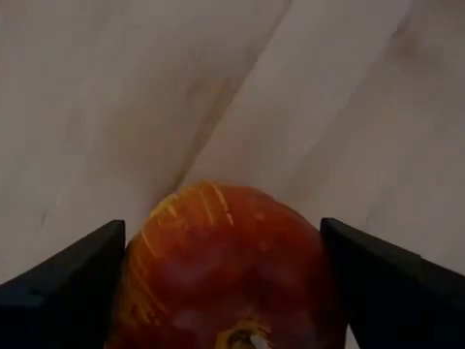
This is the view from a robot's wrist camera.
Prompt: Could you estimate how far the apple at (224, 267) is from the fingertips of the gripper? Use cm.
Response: 3.6 cm

